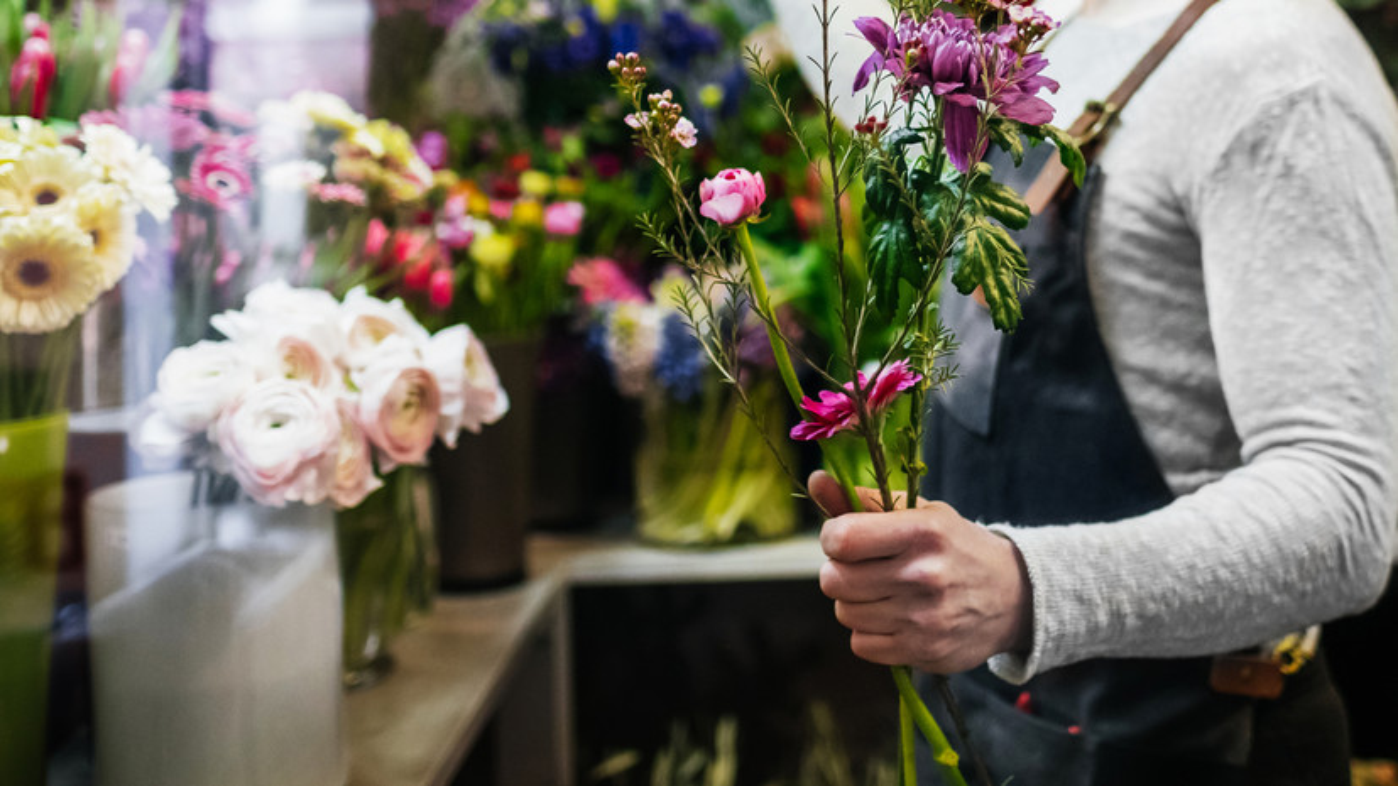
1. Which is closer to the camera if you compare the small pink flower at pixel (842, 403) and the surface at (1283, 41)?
The small pink flower at pixel (842, 403)
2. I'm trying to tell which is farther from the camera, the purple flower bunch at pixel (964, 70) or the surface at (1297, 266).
The surface at (1297, 266)
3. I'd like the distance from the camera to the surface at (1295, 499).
95cm
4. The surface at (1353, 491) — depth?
95cm
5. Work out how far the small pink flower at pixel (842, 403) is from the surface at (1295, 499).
31cm
